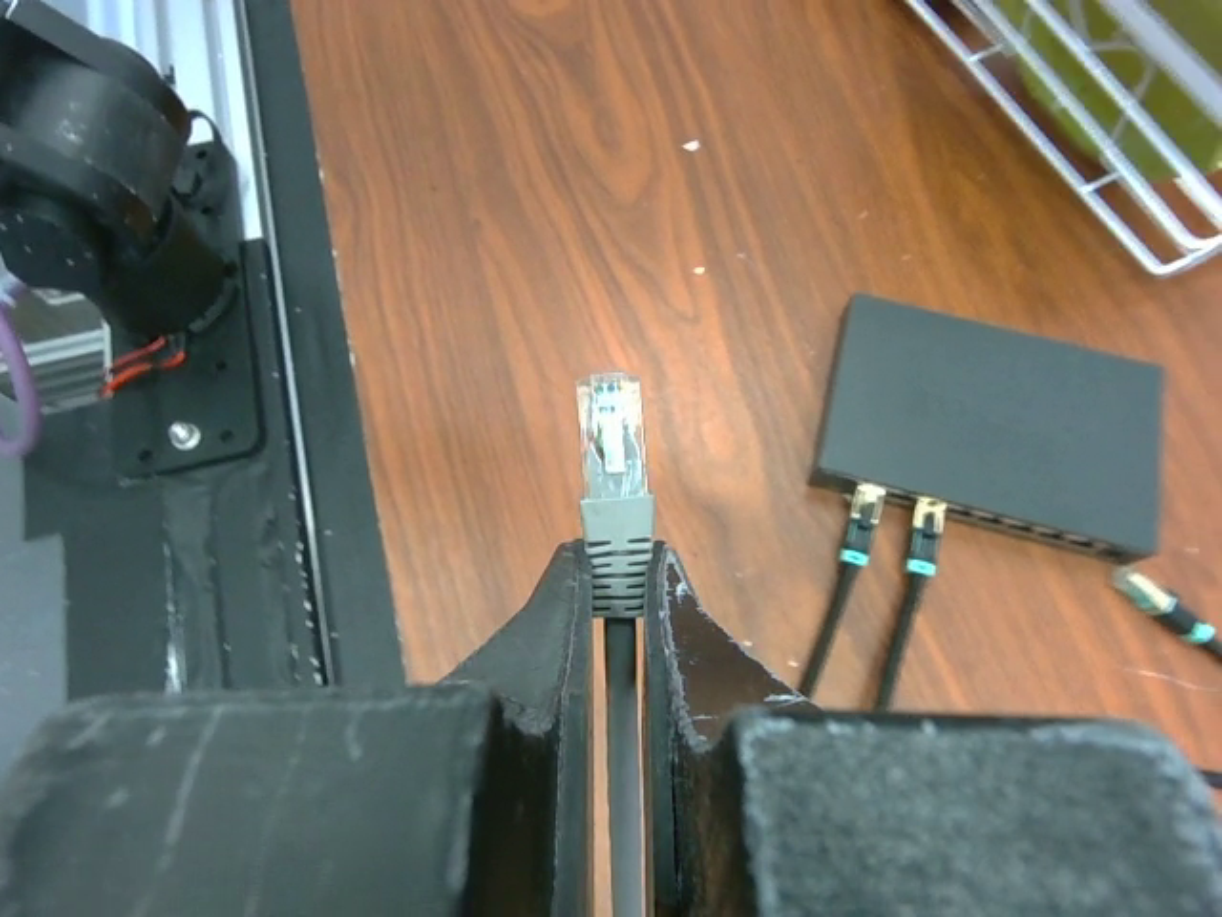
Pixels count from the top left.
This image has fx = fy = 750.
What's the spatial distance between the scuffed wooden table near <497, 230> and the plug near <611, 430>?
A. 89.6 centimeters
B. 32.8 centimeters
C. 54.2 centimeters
B
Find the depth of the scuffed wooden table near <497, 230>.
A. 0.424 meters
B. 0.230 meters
A
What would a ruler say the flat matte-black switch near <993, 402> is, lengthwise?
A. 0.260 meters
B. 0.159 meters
B
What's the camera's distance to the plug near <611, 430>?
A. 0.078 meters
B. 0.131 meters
B
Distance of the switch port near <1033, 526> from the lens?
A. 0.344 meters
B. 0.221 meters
A
